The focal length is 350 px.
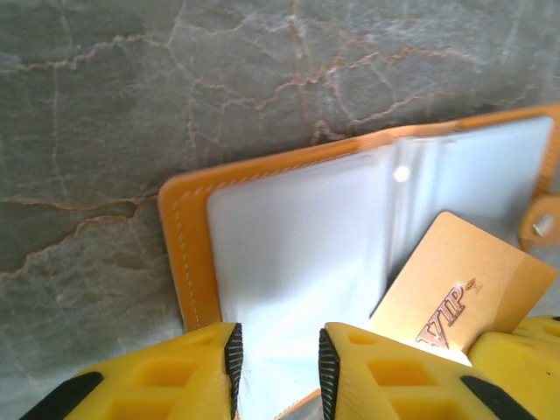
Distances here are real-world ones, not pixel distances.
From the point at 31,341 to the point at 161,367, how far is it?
0.036 m

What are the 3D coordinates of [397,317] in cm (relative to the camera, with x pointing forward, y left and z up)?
(13.2, -4.7, -4.1)

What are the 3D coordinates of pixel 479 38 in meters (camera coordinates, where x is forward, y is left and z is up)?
(0.119, -0.071, 0.060)

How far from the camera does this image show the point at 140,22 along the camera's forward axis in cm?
7.0

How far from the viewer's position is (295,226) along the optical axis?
10.0cm

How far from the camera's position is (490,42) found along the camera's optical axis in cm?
12.2

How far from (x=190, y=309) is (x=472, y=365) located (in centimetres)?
11.6

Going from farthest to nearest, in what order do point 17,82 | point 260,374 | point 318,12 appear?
point 260,374 > point 318,12 > point 17,82

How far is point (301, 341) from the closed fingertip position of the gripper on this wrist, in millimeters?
28

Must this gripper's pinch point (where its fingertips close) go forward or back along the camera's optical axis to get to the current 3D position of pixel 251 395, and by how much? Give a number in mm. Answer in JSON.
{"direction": "forward", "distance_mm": 24}

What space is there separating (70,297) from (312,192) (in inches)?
2.65

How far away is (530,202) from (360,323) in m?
0.093

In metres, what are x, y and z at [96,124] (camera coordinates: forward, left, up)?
(0.072, 0.038, 0.018)

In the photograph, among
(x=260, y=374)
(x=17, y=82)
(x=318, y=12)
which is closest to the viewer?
(x=17, y=82)

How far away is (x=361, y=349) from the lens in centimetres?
7.3

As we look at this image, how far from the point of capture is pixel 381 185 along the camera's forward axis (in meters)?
0.109

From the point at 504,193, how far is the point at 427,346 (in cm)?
6.9

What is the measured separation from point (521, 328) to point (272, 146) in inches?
5.04

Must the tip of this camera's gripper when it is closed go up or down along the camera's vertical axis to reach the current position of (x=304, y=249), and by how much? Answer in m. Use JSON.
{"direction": "up", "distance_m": 0.023}

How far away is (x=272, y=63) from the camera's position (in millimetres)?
86

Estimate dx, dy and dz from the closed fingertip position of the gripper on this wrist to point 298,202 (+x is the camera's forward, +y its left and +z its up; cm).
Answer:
(0.4, -0.5, 3.7)

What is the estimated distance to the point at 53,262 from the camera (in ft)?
0.254

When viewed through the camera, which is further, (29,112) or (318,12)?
(318,12)

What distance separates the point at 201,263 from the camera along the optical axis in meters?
0.092

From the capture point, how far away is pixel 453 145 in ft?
0.385

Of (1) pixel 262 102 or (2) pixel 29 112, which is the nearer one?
(2) pixel 29 112
